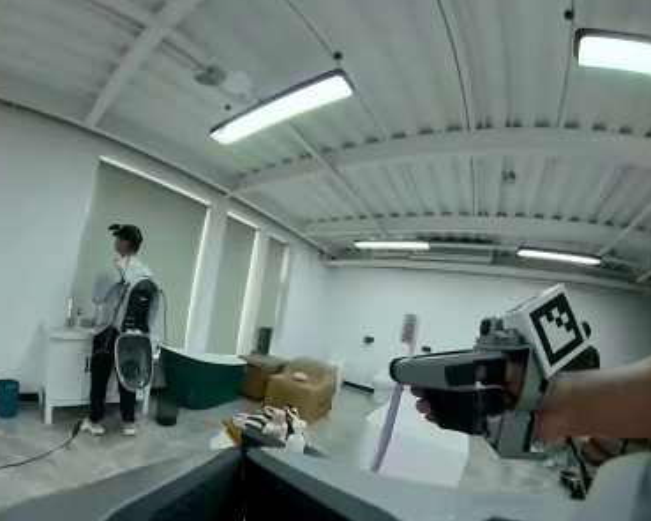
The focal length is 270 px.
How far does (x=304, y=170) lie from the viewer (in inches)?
111.88

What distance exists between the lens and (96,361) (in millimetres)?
1347

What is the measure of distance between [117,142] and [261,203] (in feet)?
6.60

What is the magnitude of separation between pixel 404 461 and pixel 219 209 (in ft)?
11.10

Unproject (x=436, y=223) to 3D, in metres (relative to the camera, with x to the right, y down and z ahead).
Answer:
(1.500, -0.519, 3.775)

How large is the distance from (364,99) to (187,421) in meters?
3.14

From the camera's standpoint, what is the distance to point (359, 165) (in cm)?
259.0

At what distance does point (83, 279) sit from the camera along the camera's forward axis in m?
1.83

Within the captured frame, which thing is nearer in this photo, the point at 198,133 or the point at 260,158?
the point at 198,133

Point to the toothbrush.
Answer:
[394,396]

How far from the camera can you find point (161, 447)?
4.589ft

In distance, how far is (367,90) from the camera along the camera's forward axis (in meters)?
1.93

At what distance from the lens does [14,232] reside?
1.26 m

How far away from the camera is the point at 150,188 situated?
2584mm

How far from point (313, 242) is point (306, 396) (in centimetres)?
297.9

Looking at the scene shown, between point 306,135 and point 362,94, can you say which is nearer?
point 362,94

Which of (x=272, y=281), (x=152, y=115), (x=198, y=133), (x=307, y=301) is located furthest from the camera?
(x=307, y=301)

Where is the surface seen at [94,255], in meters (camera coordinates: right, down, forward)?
(-2.170, -0.163, 1.954)
